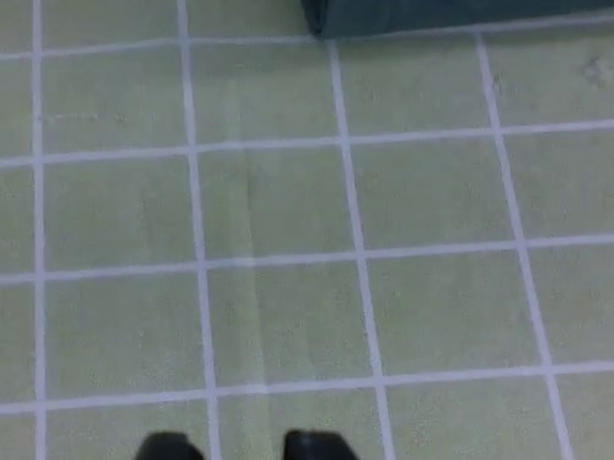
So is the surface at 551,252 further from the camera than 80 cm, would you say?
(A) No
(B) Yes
A
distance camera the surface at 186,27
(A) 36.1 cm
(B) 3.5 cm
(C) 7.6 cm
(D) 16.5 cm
A
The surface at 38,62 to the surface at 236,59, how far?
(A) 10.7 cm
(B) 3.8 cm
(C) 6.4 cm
C
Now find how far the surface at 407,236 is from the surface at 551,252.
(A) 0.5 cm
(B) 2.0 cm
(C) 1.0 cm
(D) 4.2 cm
D
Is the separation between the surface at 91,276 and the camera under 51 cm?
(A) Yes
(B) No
A
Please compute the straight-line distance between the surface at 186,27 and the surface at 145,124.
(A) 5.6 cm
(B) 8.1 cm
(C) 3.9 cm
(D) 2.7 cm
C
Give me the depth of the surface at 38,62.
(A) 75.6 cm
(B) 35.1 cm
B
